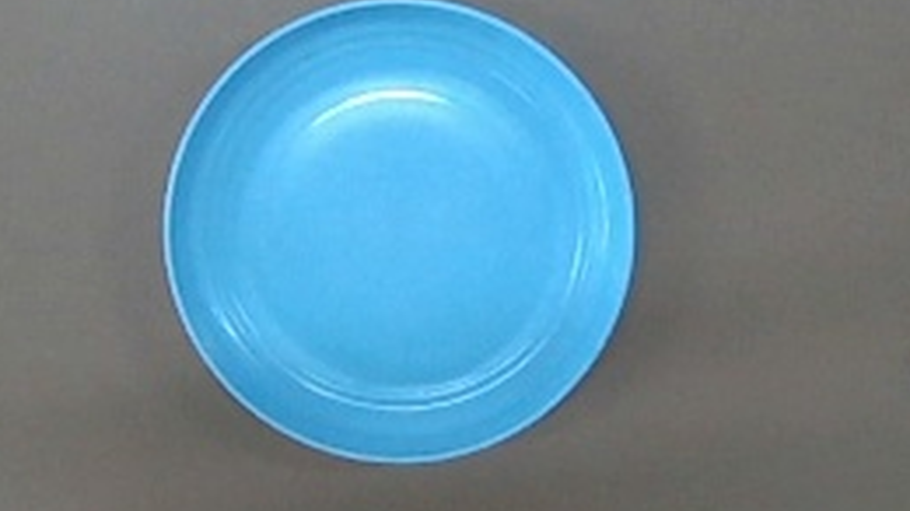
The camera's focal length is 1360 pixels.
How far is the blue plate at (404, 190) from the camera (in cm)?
57.3
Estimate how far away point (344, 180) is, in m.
0.586
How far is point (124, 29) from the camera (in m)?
0.585
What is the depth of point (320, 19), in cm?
56.1
